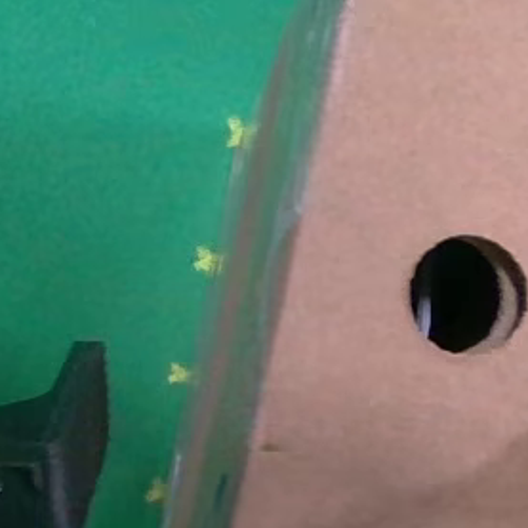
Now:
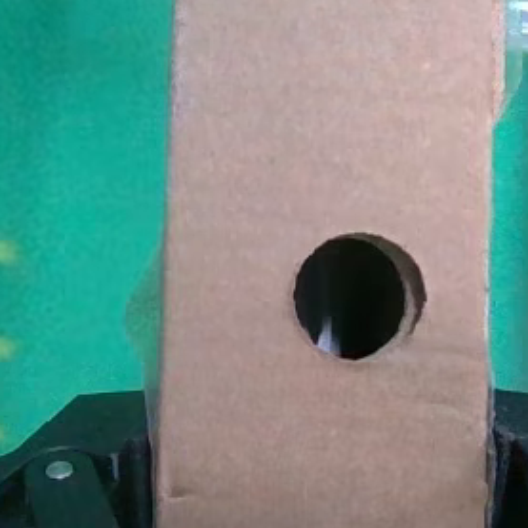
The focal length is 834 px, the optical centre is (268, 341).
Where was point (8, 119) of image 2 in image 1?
hidden
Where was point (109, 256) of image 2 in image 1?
hidden
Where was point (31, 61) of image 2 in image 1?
out of view
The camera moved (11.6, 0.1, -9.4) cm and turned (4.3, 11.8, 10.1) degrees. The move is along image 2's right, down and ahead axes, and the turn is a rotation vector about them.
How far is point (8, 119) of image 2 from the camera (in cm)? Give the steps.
Same point in image 1: hidden, so can't triangulate
Depth by eye: about 49.7 cm
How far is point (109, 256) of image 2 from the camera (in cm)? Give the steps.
Same point in image 1: hidden, so can't triangulate
Depth by eye: about 50.1 cm
